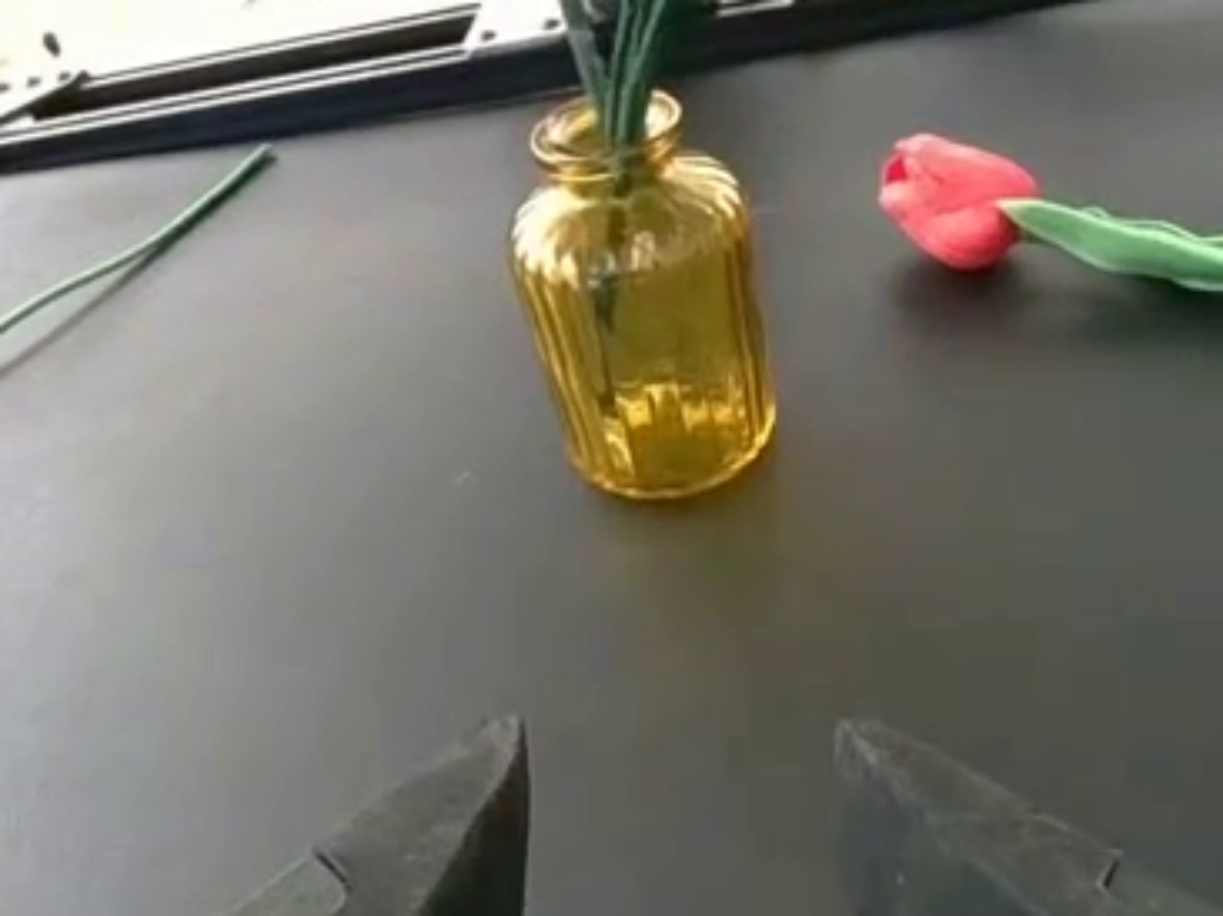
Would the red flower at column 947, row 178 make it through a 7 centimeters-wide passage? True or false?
true
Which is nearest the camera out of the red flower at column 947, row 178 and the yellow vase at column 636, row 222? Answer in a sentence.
The yellow vase sits closer.
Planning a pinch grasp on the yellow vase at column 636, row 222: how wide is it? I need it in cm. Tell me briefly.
Maybe 5.7 centimeters.
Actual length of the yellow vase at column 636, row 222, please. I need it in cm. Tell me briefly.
Approximately 8.9 centimeters.
